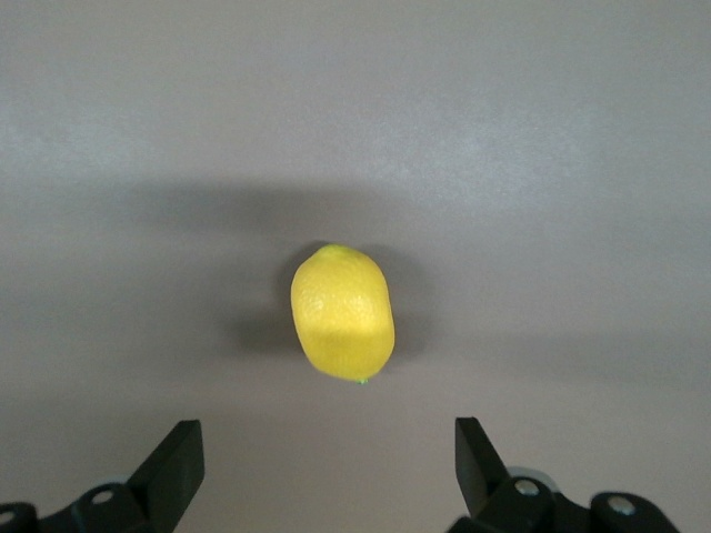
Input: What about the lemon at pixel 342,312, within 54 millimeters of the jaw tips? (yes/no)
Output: No
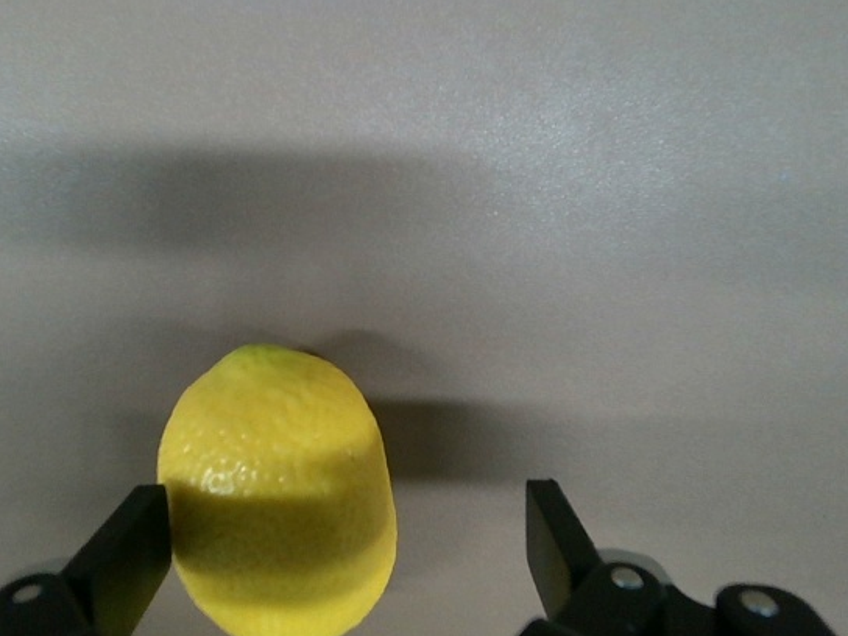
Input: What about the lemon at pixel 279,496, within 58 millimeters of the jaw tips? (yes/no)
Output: Yes
